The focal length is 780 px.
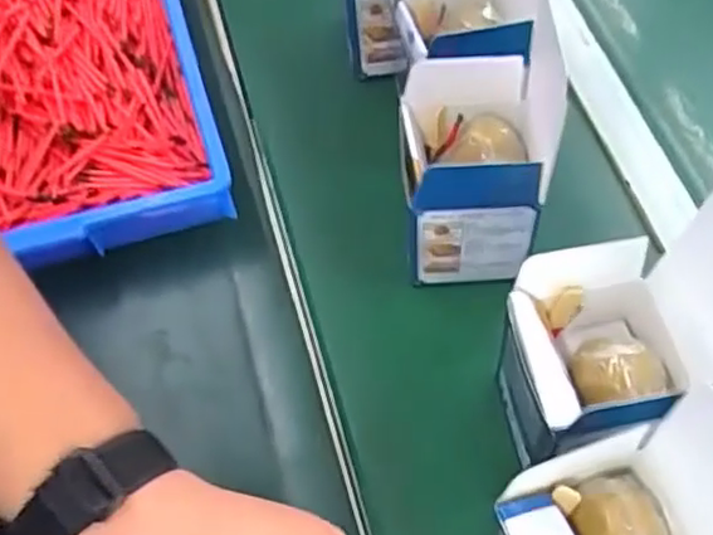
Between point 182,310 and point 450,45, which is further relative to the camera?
point 182,310

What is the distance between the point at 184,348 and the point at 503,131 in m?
0.256

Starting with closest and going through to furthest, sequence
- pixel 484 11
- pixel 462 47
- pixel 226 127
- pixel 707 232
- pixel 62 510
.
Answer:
pixel 62 510 < pixel 707 232 < pixel 462 47 < pixel 484 11 < pixel 226 127

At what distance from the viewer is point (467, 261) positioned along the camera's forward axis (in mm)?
524

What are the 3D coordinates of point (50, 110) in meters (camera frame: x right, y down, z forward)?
(-0.219, -0.113, 0.602)

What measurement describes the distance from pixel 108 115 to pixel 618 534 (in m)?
0.459

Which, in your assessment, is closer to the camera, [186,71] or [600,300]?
[600,300]

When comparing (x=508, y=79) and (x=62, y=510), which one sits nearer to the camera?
(x=62, y=510)

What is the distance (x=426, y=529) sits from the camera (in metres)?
0.544

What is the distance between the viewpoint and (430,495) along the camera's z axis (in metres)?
0.550

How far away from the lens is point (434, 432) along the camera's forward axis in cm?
56.0

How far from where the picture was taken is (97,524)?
285mm

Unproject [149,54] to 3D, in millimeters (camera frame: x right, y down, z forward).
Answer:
(-158, -164, 638)

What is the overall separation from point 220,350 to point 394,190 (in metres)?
0.230

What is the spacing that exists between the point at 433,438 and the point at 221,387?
6.09 inches

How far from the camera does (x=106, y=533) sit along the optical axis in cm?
28.4

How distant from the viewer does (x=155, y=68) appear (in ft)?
2.078

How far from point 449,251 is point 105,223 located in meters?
0.228

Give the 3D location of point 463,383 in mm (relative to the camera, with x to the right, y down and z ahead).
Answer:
(77, 83, 551)

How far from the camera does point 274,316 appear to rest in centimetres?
57.4

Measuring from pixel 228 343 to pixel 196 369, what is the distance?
27 mm

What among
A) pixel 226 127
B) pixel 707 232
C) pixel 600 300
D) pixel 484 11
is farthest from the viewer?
pixel 226 127

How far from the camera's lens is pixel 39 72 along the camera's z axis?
2.041 feet
